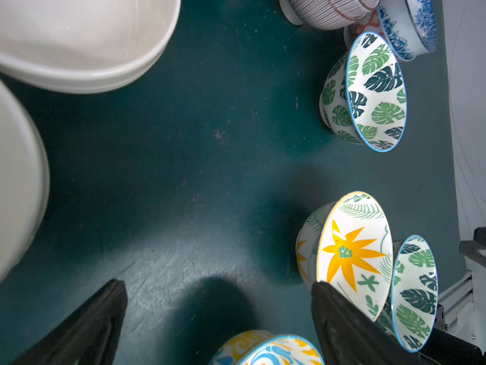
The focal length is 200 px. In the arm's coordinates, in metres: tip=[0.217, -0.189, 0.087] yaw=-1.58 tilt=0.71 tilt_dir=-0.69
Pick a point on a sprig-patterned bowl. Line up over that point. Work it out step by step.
Sprig-patterned bowl: at (362, 99)
Spot straight below the gripper: (173, 250)
Gap right in the picture ~ 0.235 m
Gap up in the picture ~ 0.153 m
Picture right, in the arm's axes = (cos(yaw), sin(yaw)) = (cos(-1.58), sin(-1.58)) = (-0.009, -1.000)
Picture up, in the arm's axes = (-sin(yaw), cos(yaw)) = (1.000, -0.009)
Move = gap right * picture right + gap up * picture up = 0.235 * (-0.009, -1.000) + 0.153 * (1.000, -0.009) = (0.151, -0.236) m
Goal = tip + move = (0.217, -0.189) + (0.151, -0.236) = (0.368, -0.425) m
Length of the move = sqrt(0.151**2 + (-0.236)**2) = 0.280 m
Lined up already (within 0.02 m)? 0.280 >= 0.02, so no
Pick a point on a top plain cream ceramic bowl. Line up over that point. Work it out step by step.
Top plain cream ceramic bowl: at (71, 46)
Spot straight below the gripper: (173, 250)
Gap right in the picture ~ -0.071 m
Gap up in the picture ~ 0.133 m
Picture right, in the arm's axes = (cos(yaw), sin(yaw)) = (cos(-1.58), sin(-1.58)) = (-0.009, -1.000)
Picture up, in the arm's axes = (-sin(yaw), cos(yaw)) = (1.000, -0.009)
Move = gap right * picture right + gap up * picture up = -0.071 * (-0.009, -1.000) + 0.133 * (1.000, -0.009) = (0.134, 0.070) m
Goal = tip + move = (0.217, -0.189) + (0.134, 0.070) = (0.351, -0.119) m
Length of the move = sqrt(0.134**2 + 0.070**2) = 0.151 m
Lined up already (within 0.02 m)? 0.151 >= 0.02, so no
